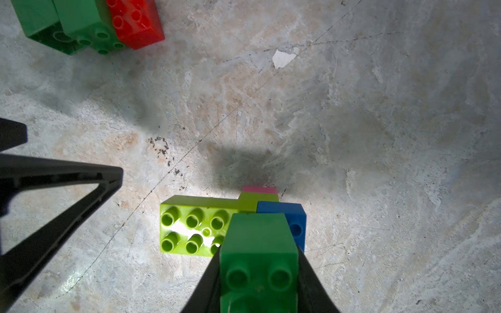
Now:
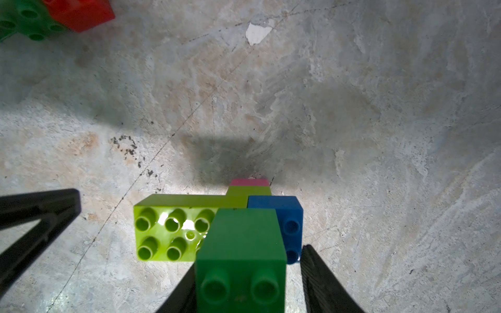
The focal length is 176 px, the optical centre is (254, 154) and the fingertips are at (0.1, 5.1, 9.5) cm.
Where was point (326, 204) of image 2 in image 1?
[334, 220]
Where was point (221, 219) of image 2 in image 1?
[241, 219]
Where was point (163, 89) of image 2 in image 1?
[196, 101]
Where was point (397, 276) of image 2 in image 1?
[403, 304]
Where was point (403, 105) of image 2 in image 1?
[418, 134]
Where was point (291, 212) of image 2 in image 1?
[296, 217]
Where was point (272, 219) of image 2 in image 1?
[283, 221]
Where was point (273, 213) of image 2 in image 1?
[283, 217]
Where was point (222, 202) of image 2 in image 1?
[237, 204]
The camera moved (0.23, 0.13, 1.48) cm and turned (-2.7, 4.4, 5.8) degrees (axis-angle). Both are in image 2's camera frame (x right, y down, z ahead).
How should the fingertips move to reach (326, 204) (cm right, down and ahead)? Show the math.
In image 1: (334, 220)
Lens distortion: small
Corrected for the turn = (334, 220) rotated by (2.7, -4.4, -5.8) degrees = (323, 201)
Parallax in x = 323 − 326 = -3 px, too small to triangulate
Estimated depth ≈ 16.2 cm
Right of the camera ≈ 6.6 cm
Down from the camera ≈ 4.3 cm
From the fingertips = (right, down, depth) − fingertips = (6.6, 4.3, 16.2) − (0.1, 5.1, 9.5) = (6.5, -0.8, 6.7) cm
Between the fingers? no
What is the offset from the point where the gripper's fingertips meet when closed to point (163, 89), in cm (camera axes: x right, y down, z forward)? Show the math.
In image 1: (196, 101)
Lens distortion: small
Corrected for the turn = (196, 101) rotated by (2.7, -4.4, -5.8) degrees = (174, 97)
Parallax in x = 174 − 163 = 11 px
Pixels from centre = 174 − 254 = -80 px
Depth = (focal length × move right − pixels from centre × move ahead) / parallax = (176 × 0.23 − (-80) × 1.48) / 11 = (40.48 − (-118.4)) / 11 = 158.88 / 11 = 14.4 cm
Right of the camera ≈ -7.5 cm
Down from the camera ≈ -5.0 cm
From the fingertips = (right, down, depth) − fingertips = (-7.5, -5.0, 14.4) − (0.1, 5.1, 9.5) = (-7.6, -10.1, 4.9) cm
Between the fingers? no
